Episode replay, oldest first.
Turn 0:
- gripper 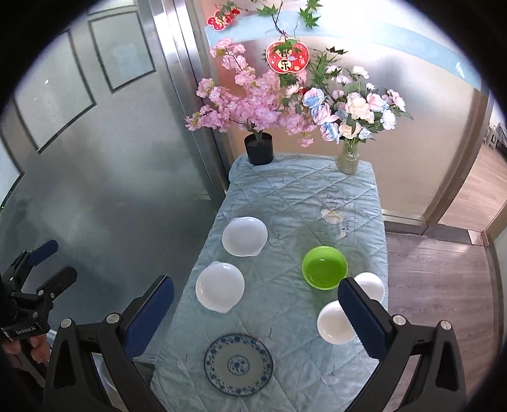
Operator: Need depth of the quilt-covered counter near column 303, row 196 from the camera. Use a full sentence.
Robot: The range from the camera to the quilt-covered counter near column 303, row 196 is 685 mm.
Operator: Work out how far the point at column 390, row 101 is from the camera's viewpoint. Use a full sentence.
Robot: As far as I can tell, the point at column 390, row 101 is 451 mm from the camera.
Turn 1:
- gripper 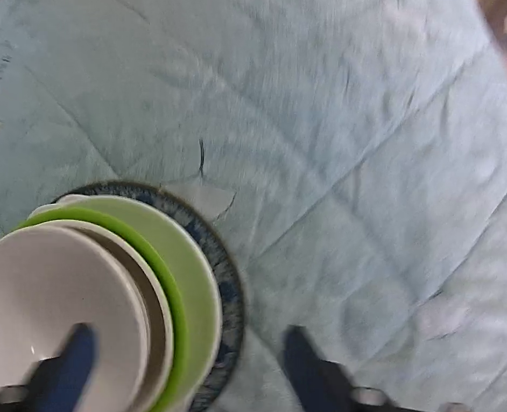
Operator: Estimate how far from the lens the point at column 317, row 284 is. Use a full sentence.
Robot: The point at column 317, row 284 is at a depth of 212 mm.
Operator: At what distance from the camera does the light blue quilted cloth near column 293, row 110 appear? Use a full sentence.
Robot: The z-distance from the camera to the light blue quilted cloth near column 293, row 110 is 238 mm.
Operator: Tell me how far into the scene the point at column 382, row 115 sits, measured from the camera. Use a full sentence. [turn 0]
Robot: From the lens, the point at column 382, row 115 is about 455 mm away.
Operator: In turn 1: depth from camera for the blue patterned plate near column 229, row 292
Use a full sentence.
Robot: The image puts the blue patterned plate near column 229, row 292 at a depth of 197 mm.
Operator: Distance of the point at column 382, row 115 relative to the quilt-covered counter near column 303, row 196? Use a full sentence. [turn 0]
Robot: The 3D distance between the quilt-covered counter near column 303, row 196 and the point at column 382, row 115 comes to 408 mm.
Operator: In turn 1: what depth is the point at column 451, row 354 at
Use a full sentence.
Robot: Measured from the camera, the point at column 451, row 354 is 203 mm away.
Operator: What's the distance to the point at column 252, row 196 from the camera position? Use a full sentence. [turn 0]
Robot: In camera coordinates, the point at column 252, row 196 has a depth of 727 mm.
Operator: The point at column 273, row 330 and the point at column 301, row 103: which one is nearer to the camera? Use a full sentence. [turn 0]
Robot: When the point at column 273, row 330 and the point at column 301, row 103 are compared by distance to the camera, the closer is the point at column 273, row 330.
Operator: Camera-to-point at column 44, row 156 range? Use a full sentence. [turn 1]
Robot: The image puts the point at column 44, row 156 at a depth of 226 mm.
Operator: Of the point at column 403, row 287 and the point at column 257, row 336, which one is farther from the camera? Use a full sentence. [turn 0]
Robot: Of the point at column 257, row 336 and the point at column 403, row 287, the more distant from the viewpoint is the point at column 403, row 287.
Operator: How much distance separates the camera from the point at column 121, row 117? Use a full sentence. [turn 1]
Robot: The depth of the point at column 121, row 117 is 234 mm.
